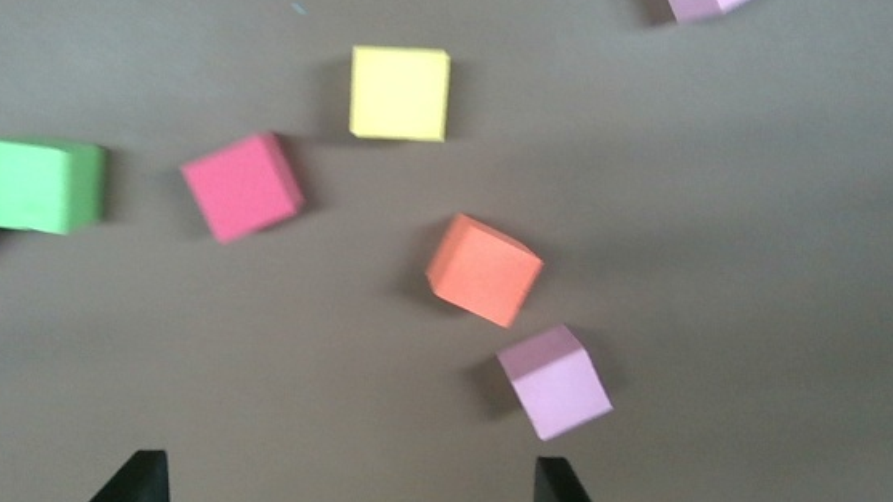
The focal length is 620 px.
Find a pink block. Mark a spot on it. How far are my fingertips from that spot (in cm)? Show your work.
Where the fingertips would meet: pixel (352, 487), depth ≈ 16.4 cm
Pink block: pixel (553, 384), depth ≈ 49.5 cm
Ahead = object depth − fingertip depth = 49.5 − 16.4 = 33.1 cm
Right of the fingertips ≈ 14.0 cm
Down from the fingertips ≈ 4.3 cm
Total distance = √(ahead² + right² + down²) = √(33.1² + 14.0² + 4.3²) = 36.2 cm
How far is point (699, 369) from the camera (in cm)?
56.2
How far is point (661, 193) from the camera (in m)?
0.521
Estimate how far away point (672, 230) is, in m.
0.530
